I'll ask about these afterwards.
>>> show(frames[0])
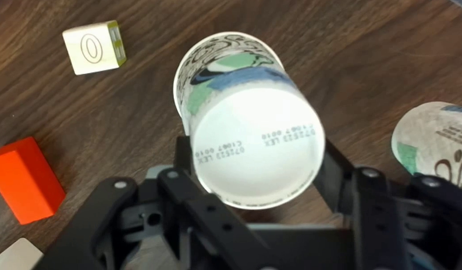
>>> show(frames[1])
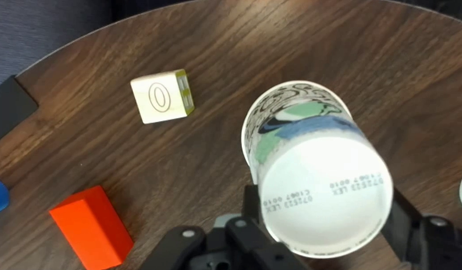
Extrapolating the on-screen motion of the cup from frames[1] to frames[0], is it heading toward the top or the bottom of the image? The top
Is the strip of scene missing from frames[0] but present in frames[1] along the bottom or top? Top
